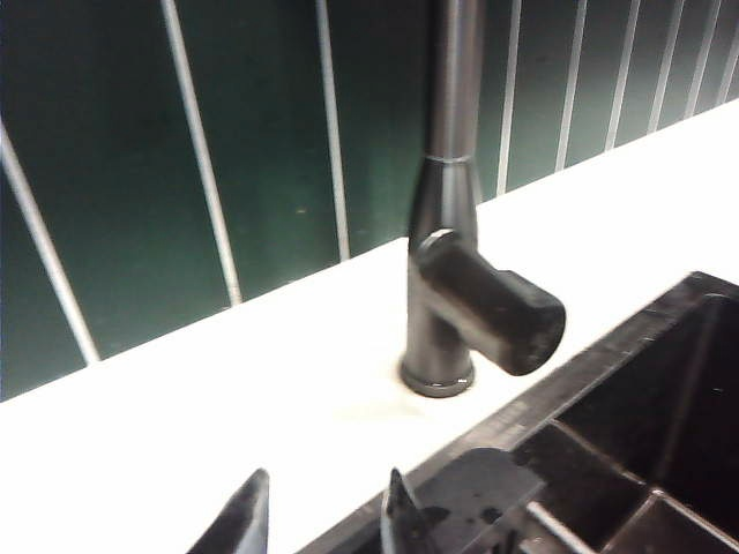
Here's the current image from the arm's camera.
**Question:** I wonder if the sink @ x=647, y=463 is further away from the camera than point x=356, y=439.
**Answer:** yes

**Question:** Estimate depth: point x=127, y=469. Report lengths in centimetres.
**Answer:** roughly 28.0 centimetres

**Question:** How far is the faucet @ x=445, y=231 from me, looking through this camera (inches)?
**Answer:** roughly 10.2 inches

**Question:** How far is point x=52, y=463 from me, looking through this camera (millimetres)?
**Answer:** roughly 262 millimetres

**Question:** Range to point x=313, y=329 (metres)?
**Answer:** roughly 0.334 metres

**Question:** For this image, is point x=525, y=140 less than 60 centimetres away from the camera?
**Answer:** yes

